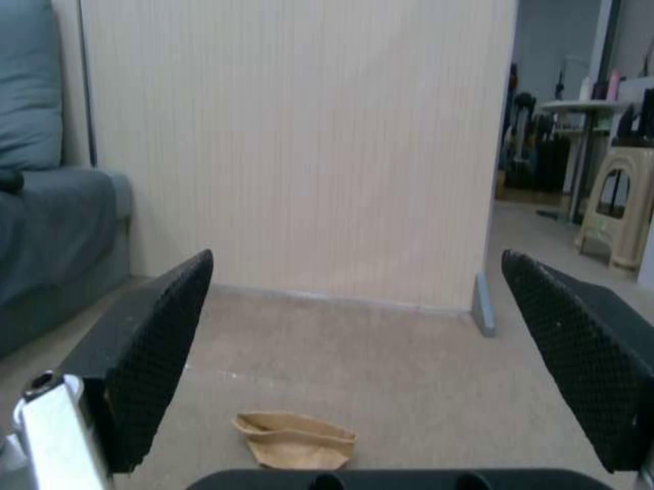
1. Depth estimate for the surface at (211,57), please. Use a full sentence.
In camera coordinates, the surface at (211,57) has a depth of 39.9 inches.
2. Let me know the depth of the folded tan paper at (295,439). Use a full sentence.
Relative to the camera, the folded tan paper at (295,439) sits at a depth of 22.2 inches.
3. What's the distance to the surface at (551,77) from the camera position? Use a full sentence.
The distance from the camera to the surface at (551,77) comes out to 213.8 inches.
